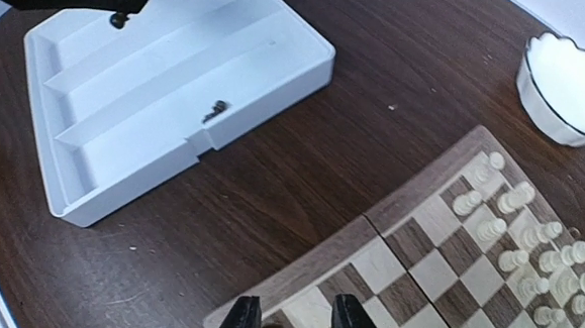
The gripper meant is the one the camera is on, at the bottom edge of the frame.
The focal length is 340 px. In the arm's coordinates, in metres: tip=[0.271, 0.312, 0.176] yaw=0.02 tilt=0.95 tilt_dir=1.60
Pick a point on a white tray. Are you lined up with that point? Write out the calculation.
White tray: pixel (122, 98)
Spot straight below the gripper: (301, 312)
Error right in the image ≈ -0.161 m
Error up in the image ≈ 0.177 m
Image right, in the arm's axes = (cos(yaw), sin(yaw)) = (cos(0.02), sin(0.02)) = (1.000, 0.020)
Image up, in the arm's axes = (-sin(yaw), cos(yaw)) = (-0.020, 1.000)
Move = error right × image right + error up × image up = -0.161 × (1.000, 0.020) + 0.177 × (-0.020, 1.000) = (-0.165, 0.174) m
Goal = tip + move = (0.271, 0.312) + (-0.165, 0.174) = (0.106, 0.486) m
Distance to move = √((-0.165)² + 0.174²) = 0.240 m
Lined up (within 0.02 m)? 0.240 ≥ 0.02, so no
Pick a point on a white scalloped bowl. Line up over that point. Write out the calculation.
White scalloped bowl: pixel (545, 115)
Spot straight below the gripper: (301, 312)
Error right in the image ≈ 0.250 m
Error up in the image ≈ 0.150 m
Image right, in the arm's axes = (cos(yaw), sin(yaw)) = (cos(0.02), sin(0.02)) = (1.000, 0.020)
Image up, in the arm's axes = (-sin(yaw), cos(yaw)) = (-0.020, 1.000)
Move = error right × image right + error up × image up = 0.250 × (1.000, 0.020) + 0.150 × (-0.020, 1.000) = (0.247, 0.155) m
Goal = tip + move = (0.271, 0.312) + (0.247, 0.155) = (0.518, 0.467) m
Distance to move = √(0.247² + 0.155²) = 0.292 m
Lined up before moving (within 0.02 m)? 0.292 ≥ 0.02, so no
